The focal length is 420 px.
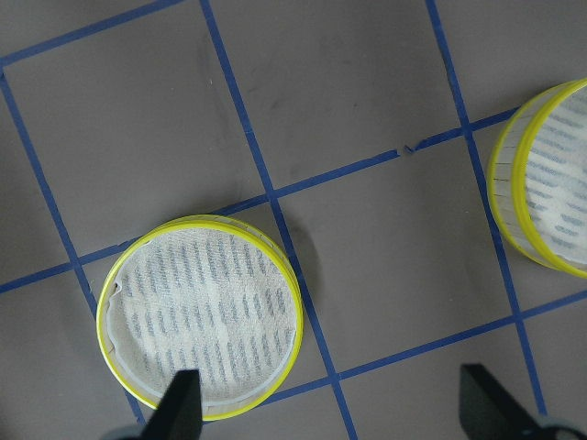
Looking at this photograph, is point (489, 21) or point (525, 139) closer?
point (525, 139)

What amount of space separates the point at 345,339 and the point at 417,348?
0.298ft

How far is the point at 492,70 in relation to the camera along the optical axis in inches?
18.98

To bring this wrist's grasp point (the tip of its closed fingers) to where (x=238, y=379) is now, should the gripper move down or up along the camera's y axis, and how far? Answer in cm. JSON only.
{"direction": "down", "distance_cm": 11.7}

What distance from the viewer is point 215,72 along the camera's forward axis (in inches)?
18.65

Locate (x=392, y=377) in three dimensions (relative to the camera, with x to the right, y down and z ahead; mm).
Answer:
(115, 198, 525)

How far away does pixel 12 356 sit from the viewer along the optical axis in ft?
1.668

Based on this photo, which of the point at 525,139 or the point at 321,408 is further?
the point at 321,408

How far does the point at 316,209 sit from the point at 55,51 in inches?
13.38

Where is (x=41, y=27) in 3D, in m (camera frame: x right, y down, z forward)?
(-0.283, -0.210, 0.463)

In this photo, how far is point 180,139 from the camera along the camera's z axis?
1.580 ft

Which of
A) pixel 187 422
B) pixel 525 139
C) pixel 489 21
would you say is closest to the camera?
pixel 187 422

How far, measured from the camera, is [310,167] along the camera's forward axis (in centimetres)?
48.9

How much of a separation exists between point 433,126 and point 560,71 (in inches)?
6.27

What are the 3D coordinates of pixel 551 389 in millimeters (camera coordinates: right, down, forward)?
(319, 218, 532)

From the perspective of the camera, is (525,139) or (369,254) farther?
(369,254)

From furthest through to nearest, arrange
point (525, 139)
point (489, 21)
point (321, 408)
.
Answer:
point (321, 408) → point (489, 21) → point (525, 139)

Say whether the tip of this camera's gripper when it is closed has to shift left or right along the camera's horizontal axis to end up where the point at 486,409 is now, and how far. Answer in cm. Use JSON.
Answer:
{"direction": "right", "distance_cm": 4.5}

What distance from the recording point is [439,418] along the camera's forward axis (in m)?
0.534

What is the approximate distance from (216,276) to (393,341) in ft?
0.760

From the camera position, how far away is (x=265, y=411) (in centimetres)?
52.1

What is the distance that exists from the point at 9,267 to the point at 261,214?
0.303 m

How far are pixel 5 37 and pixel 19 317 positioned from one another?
32.1 cm

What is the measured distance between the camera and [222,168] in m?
0.486

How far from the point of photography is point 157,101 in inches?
18.74

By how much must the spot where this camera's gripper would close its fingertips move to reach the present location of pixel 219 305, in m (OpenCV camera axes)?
(-0.097, 0.036, 0.299)

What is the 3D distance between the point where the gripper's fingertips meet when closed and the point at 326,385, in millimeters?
392
